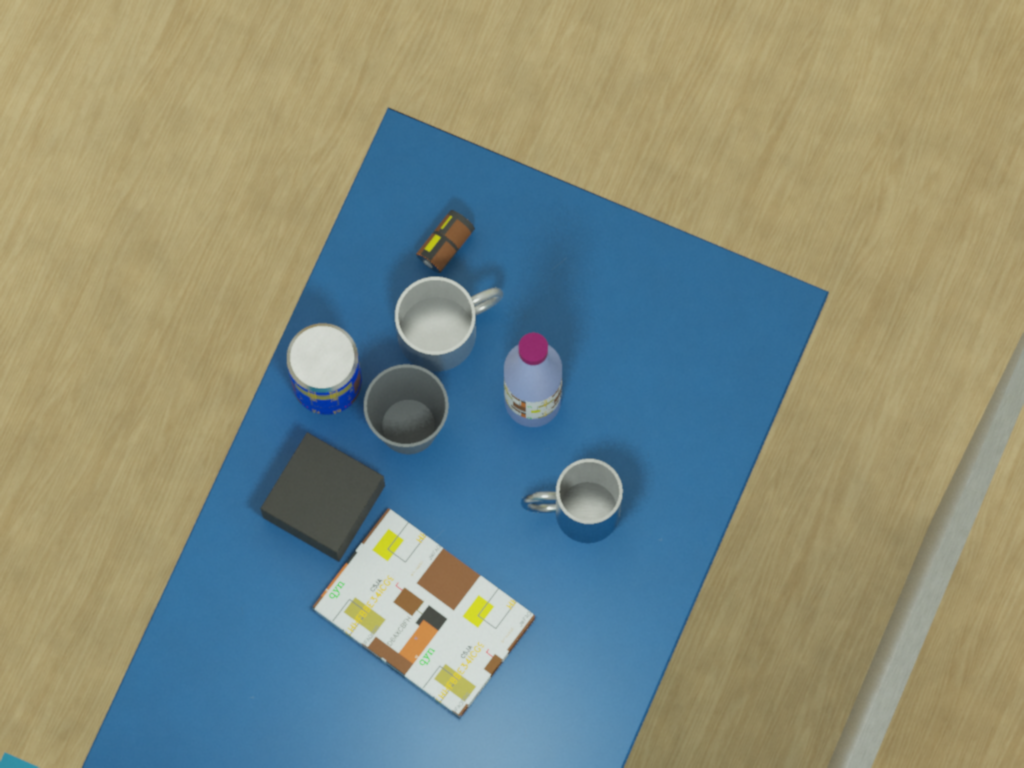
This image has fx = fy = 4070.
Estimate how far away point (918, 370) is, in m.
5.201
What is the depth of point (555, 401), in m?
4.238
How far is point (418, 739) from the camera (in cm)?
422.8
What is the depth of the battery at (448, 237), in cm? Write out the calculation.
Real size ~ 6.7 cm
Edge pixels: (426, 265), (464, 217)
Size in the image = sqrt((464 - 426)**2 + (265 - 217)**2) = 61 px
Depth = focal length * real size / size in the image = 4070 * 6.7 / 61 = 447.0 cm
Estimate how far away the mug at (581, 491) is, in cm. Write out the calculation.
Real size ~ 8.3 cm
Edge pixels: (560, 526), (601, 461)
Size in the image = sqrt((601 - 560)**2 + (526 - 461)**2) = 77 px
Depth = focal length * real size / size in the image = 4070 * 8.3 / 77 = 438.7 cm
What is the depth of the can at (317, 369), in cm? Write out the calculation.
Real size ~ 7.2 cm
Edge pixels: (290, 376), (358, 361)
Size in the image = sqrt((358 - 290)**2 + (376 - 361)**2) = 70 px
Depth = focal length * real size / size in the image = 4070 * 7.2 / 70 = 418.6 cm
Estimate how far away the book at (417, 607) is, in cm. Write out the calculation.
Real size ~ 19.3 cm
Edge pixels: (350, 558), (498, 667)
Size in the image = sqrt((498 - 350)**2 + (667 - 558)**2) = 184 px
Depth = focal length * real size / size in the image = 4070 * 19.3 / 184 = 426.9 cm
